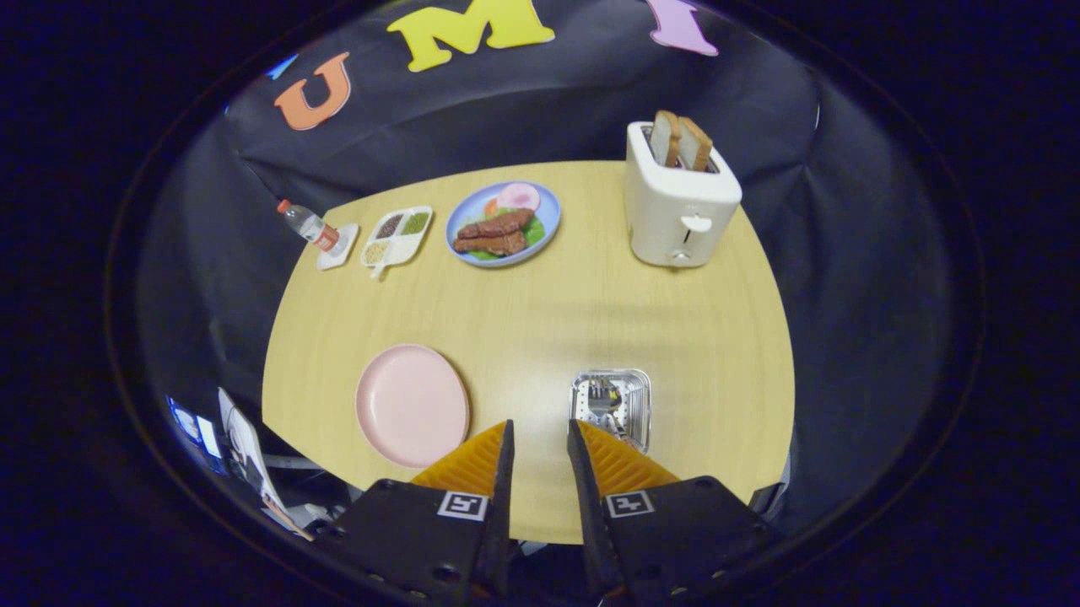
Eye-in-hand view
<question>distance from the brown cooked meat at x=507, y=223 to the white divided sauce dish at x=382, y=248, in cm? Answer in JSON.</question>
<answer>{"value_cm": 28.7}</answer>
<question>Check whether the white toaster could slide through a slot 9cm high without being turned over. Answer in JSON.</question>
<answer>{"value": false}</answer>
